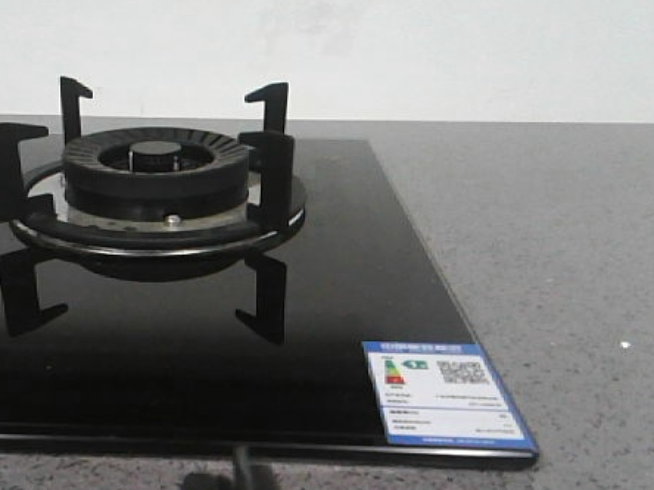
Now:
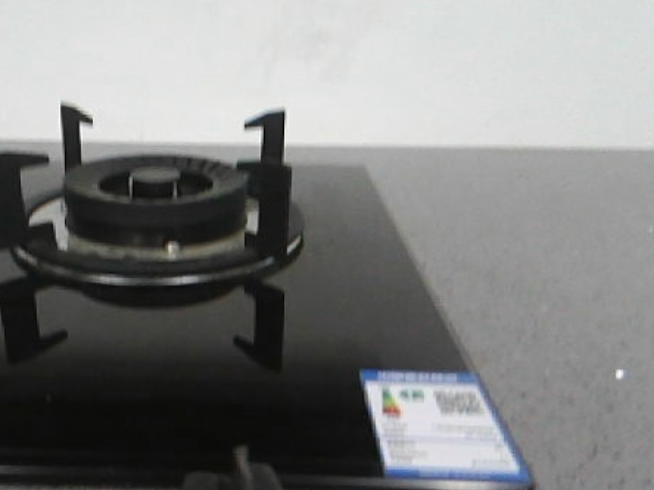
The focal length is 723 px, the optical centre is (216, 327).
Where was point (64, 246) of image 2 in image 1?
[63, 219]
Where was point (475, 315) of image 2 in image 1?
[478, 287]
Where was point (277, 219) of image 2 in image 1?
[279, 193]
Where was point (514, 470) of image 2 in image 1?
[519, 437]
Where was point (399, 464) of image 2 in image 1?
[402, 432]
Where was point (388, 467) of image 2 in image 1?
[391, 434]
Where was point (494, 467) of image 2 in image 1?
[498, 435]
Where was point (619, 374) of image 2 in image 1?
[625, 345]
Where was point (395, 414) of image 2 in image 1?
[398, 384]
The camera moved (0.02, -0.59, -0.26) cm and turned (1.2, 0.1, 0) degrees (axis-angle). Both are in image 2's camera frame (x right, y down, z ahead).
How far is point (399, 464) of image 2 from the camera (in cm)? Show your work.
In image 1: (402, 432)
Lens distortion: small
Corrected for the turn = (402, 432) rotated by (-1.2, -0.1, 0) degrees = (401, 447)
Shift in y = 447 − 464 = -17 px
Pixels from centre = 447 − 327 = 120 px
Depth = (focal length × move down − pixels from centre × move ahead) / shift = (723 × (-0.59) − 120 × (-0.26)) / (-17) = (-426.57 − (-31.2)) / (-17) = -395.37 / (-17) = 23.3 cm
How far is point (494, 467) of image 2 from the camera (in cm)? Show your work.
In image 1: (498, 435)
Lens distortion: small
Corrected for the turn = (498, 435) rotated by (-1.2, -0.1, 0) degrees = (497, 450)
Shift in y = 450 − 467 = -17 px
Pixels from centre = 450 − 327 = 123 px
Depth = (focal length × move down − pixels from centre × move ahead) / shift = (723 × (-0.59) − 123 × (-0.26)) / (-17) = (-426.57 − (-31.98)) / (-17) = -394.59 / (-17) = 23.2 cm
